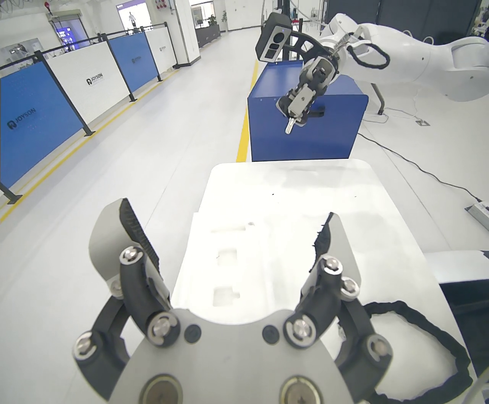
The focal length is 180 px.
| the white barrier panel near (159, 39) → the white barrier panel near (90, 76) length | 2674 mm |
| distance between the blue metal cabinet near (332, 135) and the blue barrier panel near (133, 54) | 4783 mm |
